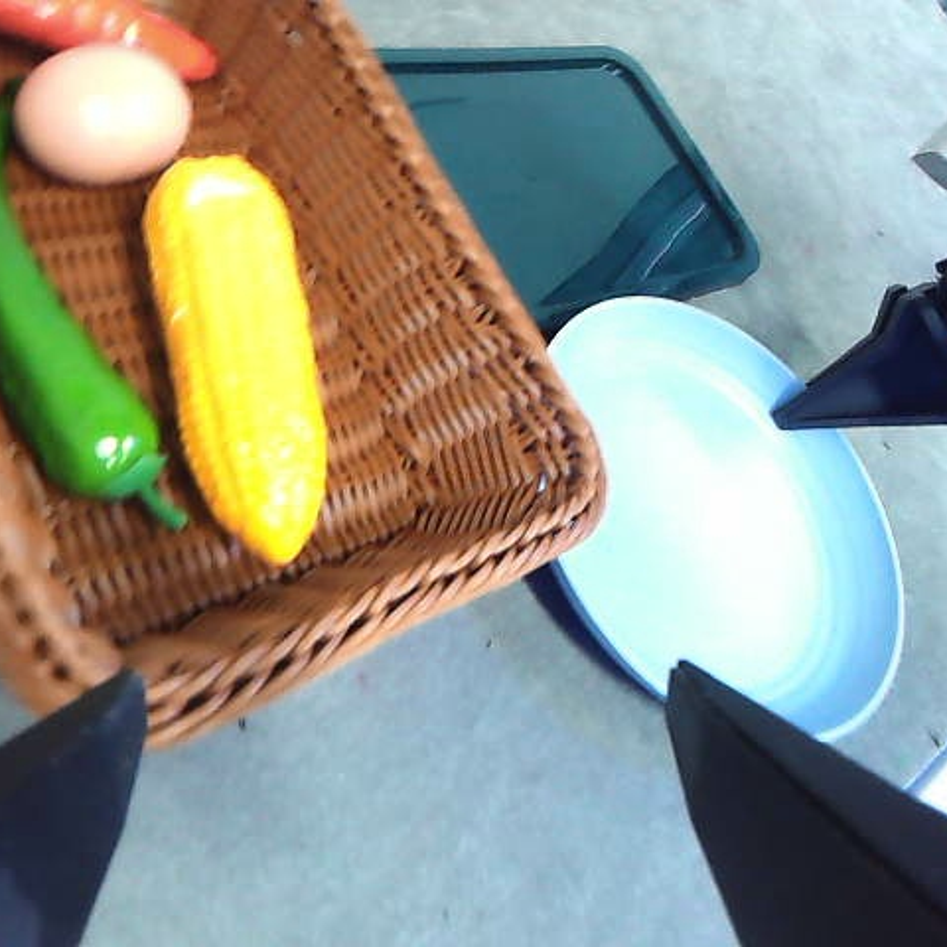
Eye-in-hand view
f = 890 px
[request] Is the brown wicker basket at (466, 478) inside 0.4 m of the manipulator's finger tips?
[A] No
[B] Yes
[reply] B
[request] The corn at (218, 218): still ahead of the fingertips after they advance 0.3 m in the direction they face?
[A] No
[B] Yes
[reply] A
[request] How far the fingers are from the green pepper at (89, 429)?
[A] 0.162 m
[B] 0.081 m
[reply] A
[request] From the gripper's perspective, how far above or below its aim is the corn?
[A] 0.048 m up
[B] 0.048 m down
[reply] A
